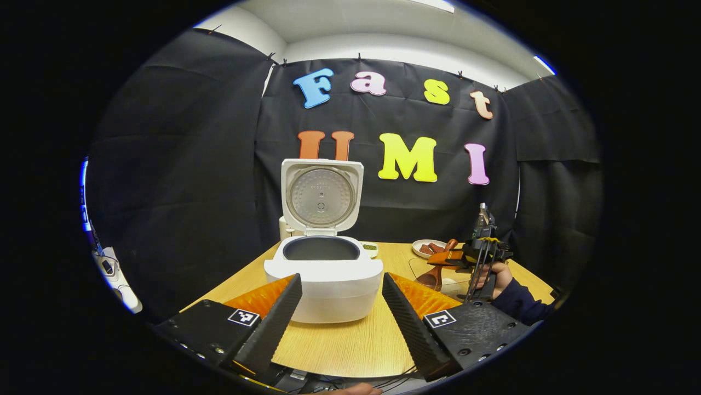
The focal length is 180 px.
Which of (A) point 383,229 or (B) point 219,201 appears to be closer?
(B) point 219,201

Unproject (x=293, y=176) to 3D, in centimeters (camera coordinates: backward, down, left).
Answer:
(-45.6, -7.3, 15.6)

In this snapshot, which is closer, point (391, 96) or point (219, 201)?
point (219, 201)

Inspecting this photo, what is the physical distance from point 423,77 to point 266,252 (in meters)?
1.522

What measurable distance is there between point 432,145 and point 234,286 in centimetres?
120.0

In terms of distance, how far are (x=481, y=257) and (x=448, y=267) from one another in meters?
0.140

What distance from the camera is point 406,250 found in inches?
30.88

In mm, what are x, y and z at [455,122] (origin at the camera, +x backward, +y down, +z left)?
(-894, -589, -691)

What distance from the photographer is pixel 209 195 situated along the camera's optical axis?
65.8 cm

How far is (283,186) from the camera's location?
0.452m

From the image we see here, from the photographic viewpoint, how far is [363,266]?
0.282 m

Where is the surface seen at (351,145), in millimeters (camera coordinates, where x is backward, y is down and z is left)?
(-960, -358, -6)

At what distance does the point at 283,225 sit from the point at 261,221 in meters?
0.464

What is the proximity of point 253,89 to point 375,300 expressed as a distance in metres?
1.389

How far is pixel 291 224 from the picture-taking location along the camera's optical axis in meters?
0.495

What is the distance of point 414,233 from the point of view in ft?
3.157

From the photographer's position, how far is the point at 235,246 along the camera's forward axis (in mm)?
816

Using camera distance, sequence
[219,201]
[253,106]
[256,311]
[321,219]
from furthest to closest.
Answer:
[253,106]
[219,201]
[321,219]
[256,311]

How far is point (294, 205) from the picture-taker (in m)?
0.485

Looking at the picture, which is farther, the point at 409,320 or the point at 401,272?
the point at 401,272

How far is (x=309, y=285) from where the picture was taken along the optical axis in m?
0.238

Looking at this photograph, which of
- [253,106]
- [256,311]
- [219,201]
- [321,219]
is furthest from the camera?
[253,106]

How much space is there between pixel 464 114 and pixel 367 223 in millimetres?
1074
